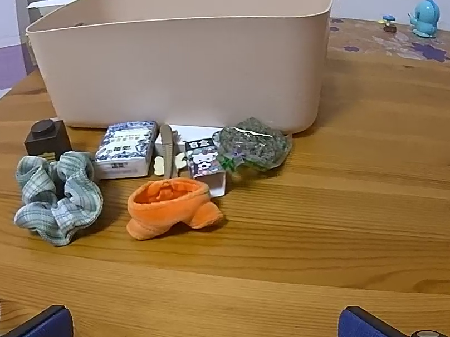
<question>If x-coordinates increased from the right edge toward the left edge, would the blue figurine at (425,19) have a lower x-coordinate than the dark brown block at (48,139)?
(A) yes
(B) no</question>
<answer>(A)</answer>
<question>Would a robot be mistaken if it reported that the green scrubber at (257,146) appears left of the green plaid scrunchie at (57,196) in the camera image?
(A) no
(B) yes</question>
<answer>(B)</answer>
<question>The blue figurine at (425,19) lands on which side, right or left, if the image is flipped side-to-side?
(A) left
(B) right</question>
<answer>(A)</answer>
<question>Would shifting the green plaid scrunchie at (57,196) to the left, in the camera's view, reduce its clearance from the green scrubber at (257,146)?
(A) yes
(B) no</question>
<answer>(B)</answer>
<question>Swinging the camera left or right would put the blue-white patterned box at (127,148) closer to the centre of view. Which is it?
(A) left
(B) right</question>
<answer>(A)</answer>
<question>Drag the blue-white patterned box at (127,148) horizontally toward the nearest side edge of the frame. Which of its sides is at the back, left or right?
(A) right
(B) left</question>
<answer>(A)</answer>
